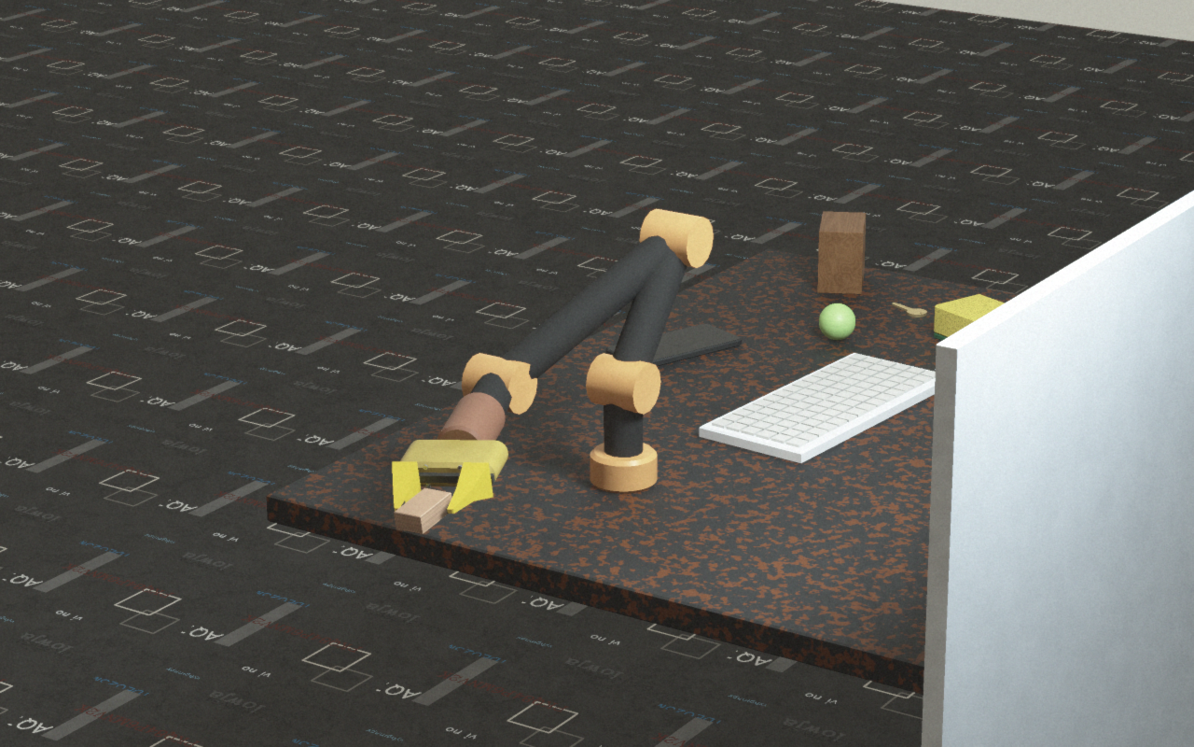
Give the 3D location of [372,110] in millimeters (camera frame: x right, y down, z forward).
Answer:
(-550, -644, 7116)

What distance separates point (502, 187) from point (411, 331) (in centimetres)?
101.6

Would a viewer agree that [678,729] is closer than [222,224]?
Yes

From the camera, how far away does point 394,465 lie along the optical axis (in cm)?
272.3

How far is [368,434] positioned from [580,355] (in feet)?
5.582

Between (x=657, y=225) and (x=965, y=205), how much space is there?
11.310 ft

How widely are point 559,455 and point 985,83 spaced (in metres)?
4.513

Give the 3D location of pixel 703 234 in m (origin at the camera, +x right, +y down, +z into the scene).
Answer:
(0.109, -0.141, 2.952)

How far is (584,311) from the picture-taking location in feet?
9.558

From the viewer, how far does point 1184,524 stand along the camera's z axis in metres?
2.973

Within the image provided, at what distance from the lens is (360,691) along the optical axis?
158.94 inches

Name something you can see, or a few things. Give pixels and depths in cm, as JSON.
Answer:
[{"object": "key", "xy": [911, 311], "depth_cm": 347.3}, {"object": "phone", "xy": [690, 344], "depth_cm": 334.8}]

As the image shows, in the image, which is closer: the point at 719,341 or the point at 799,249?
the point at 719,341

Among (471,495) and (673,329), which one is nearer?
(471,495)

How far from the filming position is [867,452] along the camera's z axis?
3040 mm

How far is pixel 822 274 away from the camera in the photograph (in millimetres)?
3544

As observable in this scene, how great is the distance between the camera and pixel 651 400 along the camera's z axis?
2.923 m

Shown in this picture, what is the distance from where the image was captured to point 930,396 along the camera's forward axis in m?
3.198
